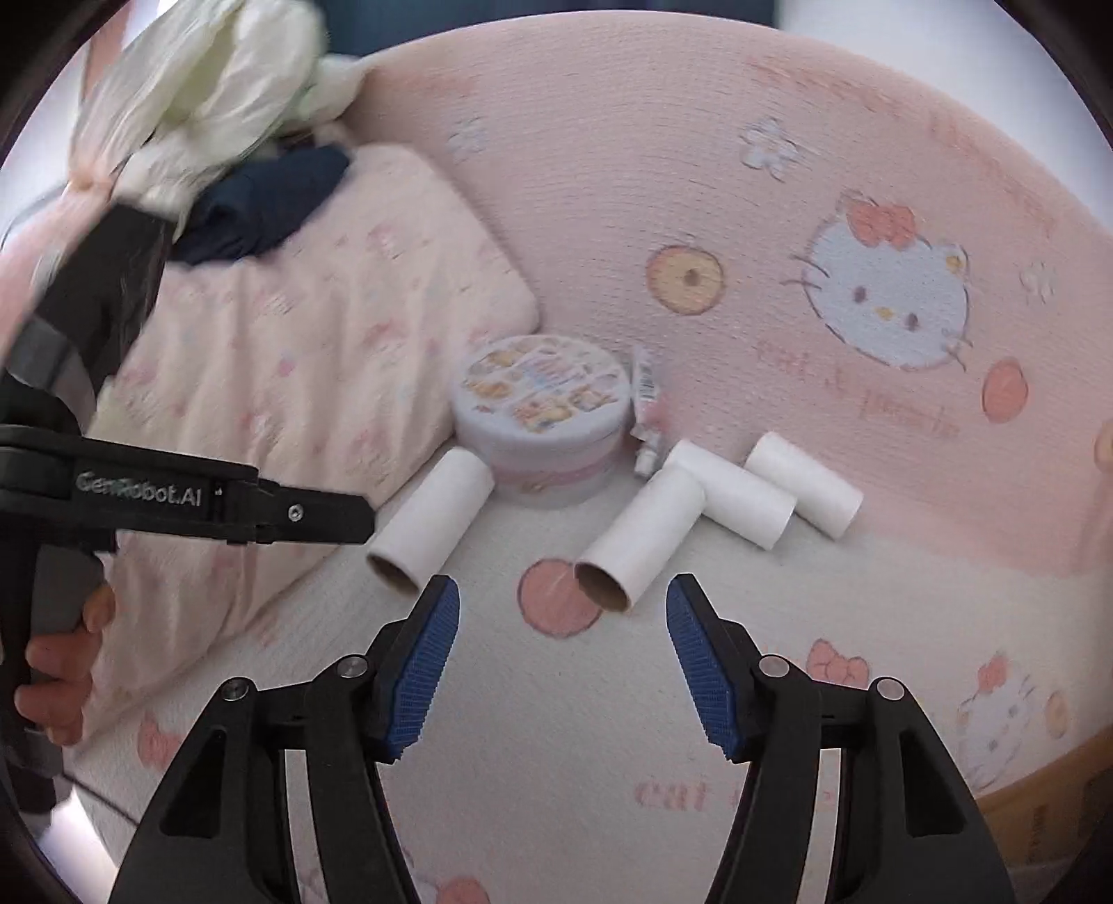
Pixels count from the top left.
1. Using column numbers that increase to the right, is the column of the white cardboard tube near [430, 522] the smaller number compared with the smaller tube near [828, 500]?
(A) yes
(B) no
A
2. If a person described the white cardboard tube near [430, 522] as being to the left of the smaller tube near [828, 500] here, did they get it right?
(A) yes
(B) no
A
